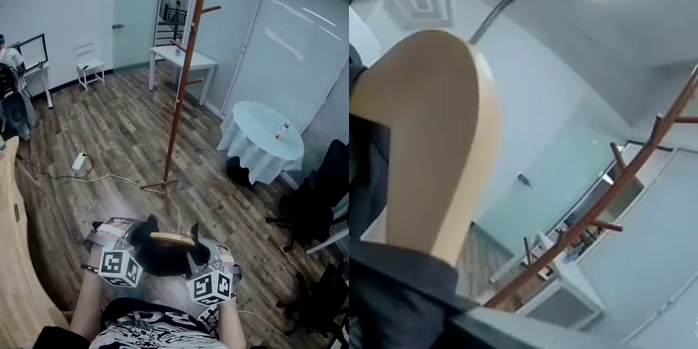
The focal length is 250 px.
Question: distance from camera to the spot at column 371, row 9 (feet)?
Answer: 6.1 feet

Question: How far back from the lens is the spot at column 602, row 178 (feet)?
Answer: 12.6 feet

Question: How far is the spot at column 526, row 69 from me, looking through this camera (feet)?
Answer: 10.7 feet

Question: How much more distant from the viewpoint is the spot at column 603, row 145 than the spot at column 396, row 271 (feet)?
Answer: 12.0 feet

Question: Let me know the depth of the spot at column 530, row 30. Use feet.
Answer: 10.4 feet

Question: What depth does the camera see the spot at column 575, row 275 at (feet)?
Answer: 7.6 feet

